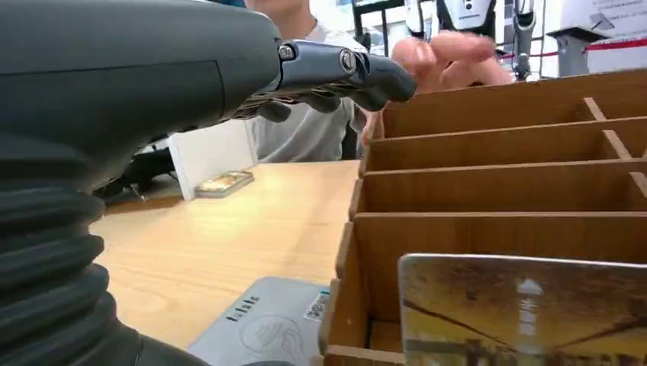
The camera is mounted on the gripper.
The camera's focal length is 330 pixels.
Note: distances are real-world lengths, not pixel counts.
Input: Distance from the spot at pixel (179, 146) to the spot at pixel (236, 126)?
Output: They're about 14.2 centimetres apart.
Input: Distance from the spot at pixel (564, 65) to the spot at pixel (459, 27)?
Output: They're about 169.5 centimetres apart.
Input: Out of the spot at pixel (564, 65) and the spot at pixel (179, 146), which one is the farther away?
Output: That's the spot at pixel (564, 65).
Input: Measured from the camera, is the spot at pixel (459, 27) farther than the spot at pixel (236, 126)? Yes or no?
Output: yes
